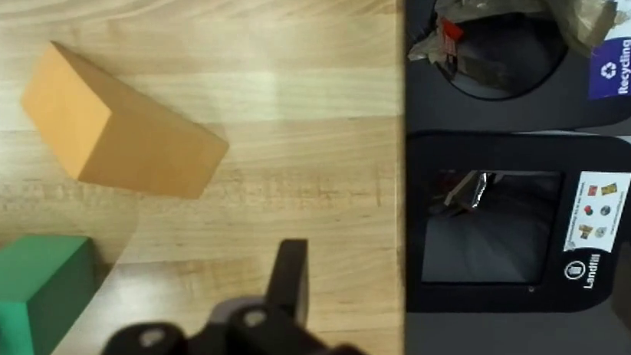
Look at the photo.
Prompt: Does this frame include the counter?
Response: Yes.

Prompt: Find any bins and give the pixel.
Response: <528, 116>

